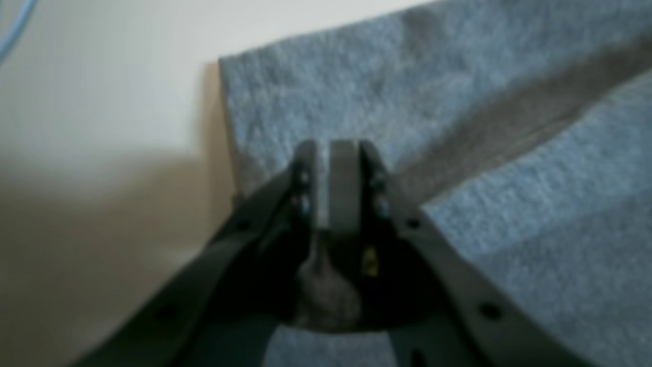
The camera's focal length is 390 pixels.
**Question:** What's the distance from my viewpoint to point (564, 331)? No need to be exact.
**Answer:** 19 centimeters

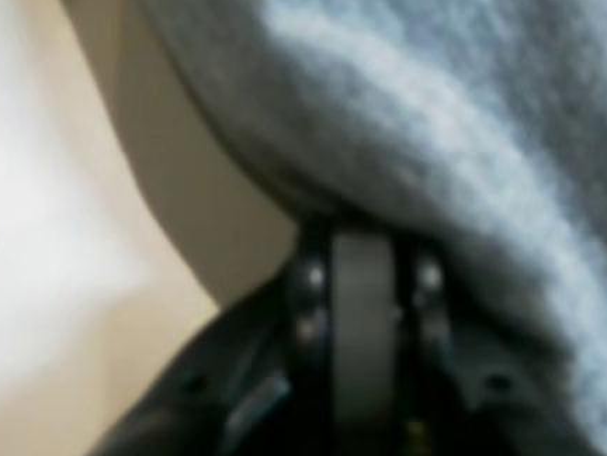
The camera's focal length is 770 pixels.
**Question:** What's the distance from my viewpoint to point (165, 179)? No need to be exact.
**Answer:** 12 centimeters

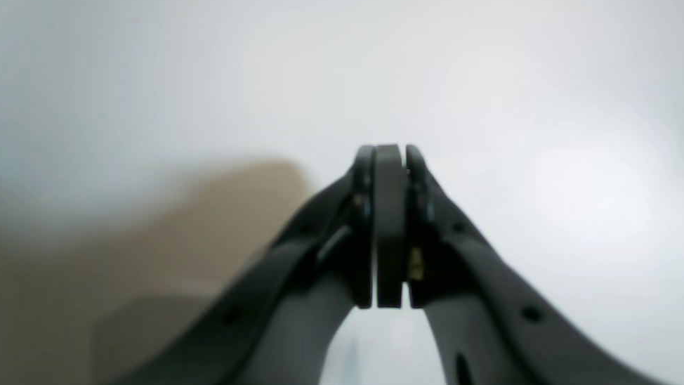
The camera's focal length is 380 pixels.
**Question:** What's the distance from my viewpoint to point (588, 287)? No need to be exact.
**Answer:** 14 centimeters

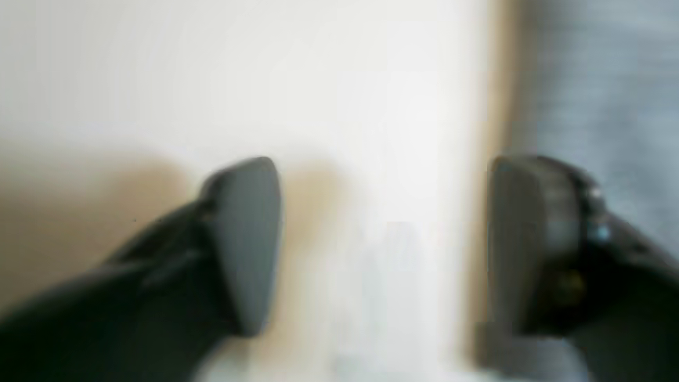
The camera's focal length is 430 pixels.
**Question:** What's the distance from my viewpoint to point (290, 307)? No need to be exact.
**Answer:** 17 centimeters

